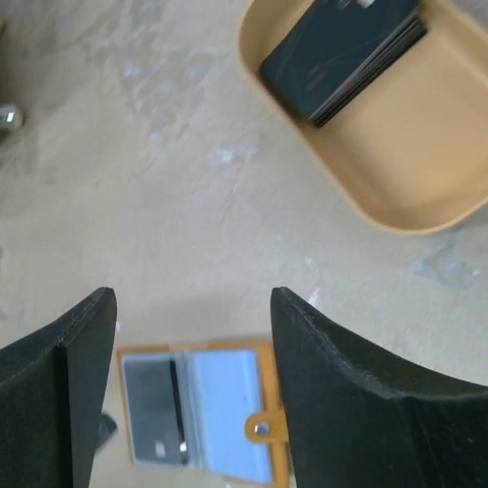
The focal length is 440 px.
The separation between the fingertips and the tan oval plastic tray @ (438, 136) measures 198 millimeters.
